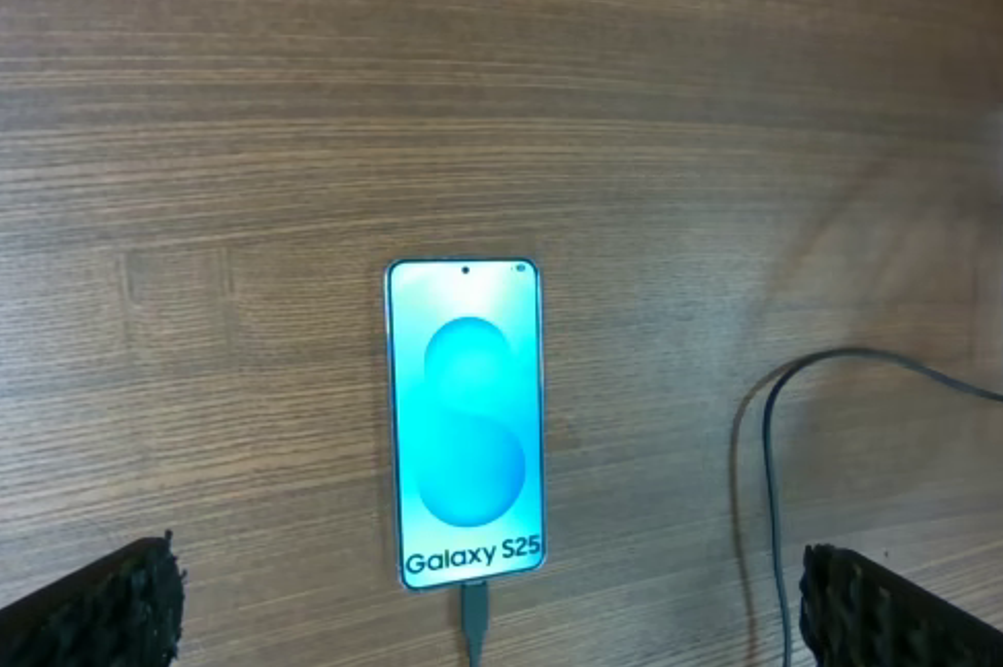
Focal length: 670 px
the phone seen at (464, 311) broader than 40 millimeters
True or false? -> True
